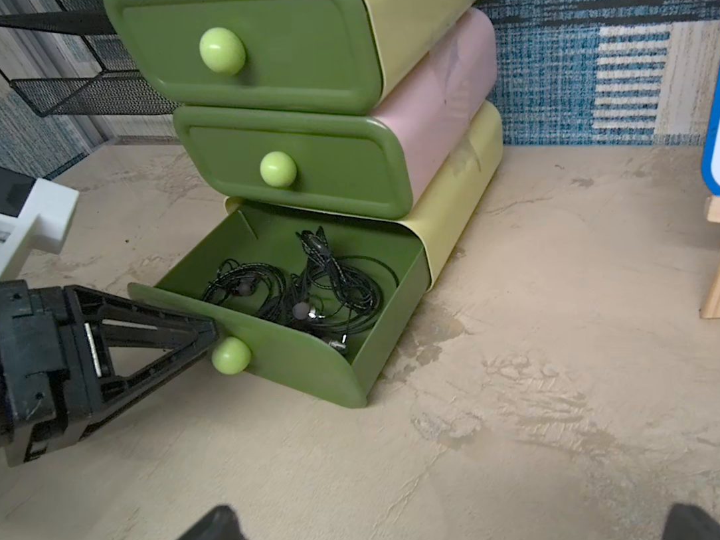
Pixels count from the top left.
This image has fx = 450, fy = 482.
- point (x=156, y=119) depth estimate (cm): 78
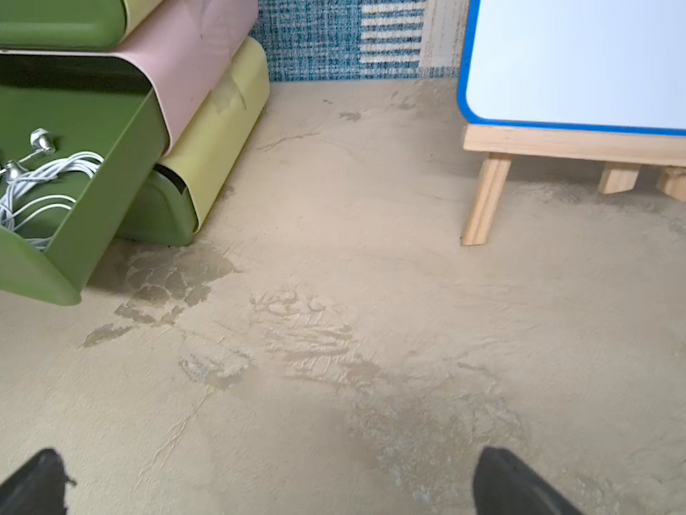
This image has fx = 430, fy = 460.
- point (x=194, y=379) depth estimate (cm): 27
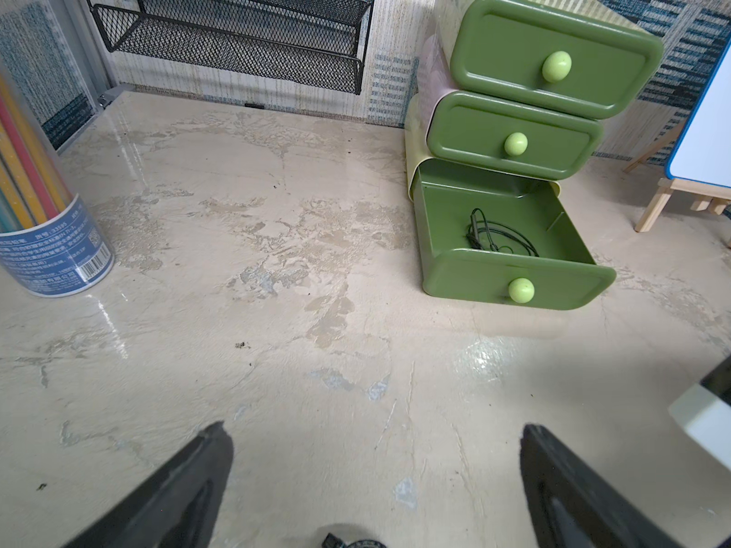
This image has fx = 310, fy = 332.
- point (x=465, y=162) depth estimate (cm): 35
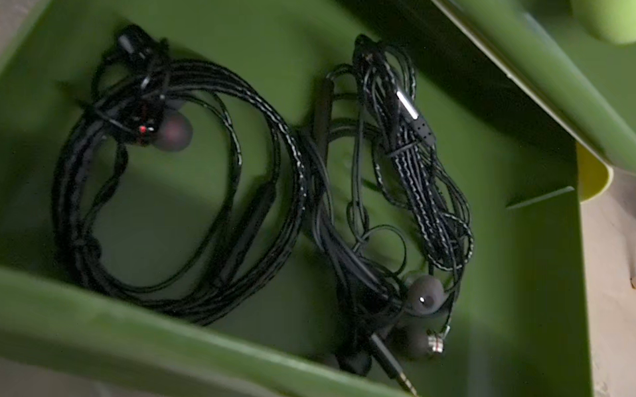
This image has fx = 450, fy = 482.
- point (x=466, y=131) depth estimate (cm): 20
